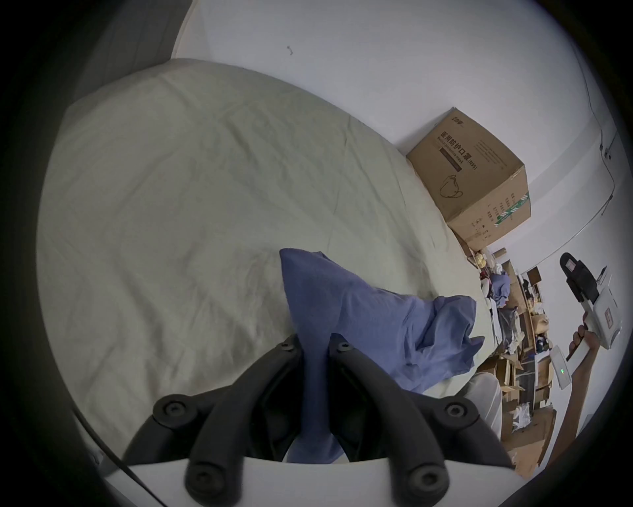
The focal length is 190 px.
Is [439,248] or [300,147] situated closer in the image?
[300,147]

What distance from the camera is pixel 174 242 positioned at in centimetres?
14.2

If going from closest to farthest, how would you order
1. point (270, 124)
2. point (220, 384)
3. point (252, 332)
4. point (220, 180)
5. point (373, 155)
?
point (220, 384) → point (252, 332) → point (220, 180) → point (270, 124) → point (373, 155)

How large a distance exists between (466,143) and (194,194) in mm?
1139

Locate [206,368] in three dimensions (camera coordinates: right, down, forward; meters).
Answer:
(-0.085, 0.089, 0.111)

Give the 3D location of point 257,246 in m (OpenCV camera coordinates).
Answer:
(-0.061, -0.008, 0.189)

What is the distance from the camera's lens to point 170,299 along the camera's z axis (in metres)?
0.120

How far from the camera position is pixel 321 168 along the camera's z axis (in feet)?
1.081

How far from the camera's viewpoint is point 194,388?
0.097 metres

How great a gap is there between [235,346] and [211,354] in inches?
0.87

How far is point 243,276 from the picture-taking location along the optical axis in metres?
0.166

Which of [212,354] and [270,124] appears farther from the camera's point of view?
[270,124]

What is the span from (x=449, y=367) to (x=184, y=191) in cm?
46.2

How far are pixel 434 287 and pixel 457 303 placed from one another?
0.358ft

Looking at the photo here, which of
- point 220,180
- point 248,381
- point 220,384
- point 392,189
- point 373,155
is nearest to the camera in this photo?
point 248,381

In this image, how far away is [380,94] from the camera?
0.717m

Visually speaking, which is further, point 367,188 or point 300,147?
point 367,188

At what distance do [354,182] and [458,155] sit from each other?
0.807 metres

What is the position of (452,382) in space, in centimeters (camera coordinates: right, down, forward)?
(28.2, 26.8, 25.9)

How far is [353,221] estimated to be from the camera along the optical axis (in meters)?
0.298

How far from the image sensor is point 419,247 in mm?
398

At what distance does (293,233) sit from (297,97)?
25.69 inches

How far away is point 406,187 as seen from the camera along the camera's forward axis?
1.894ft
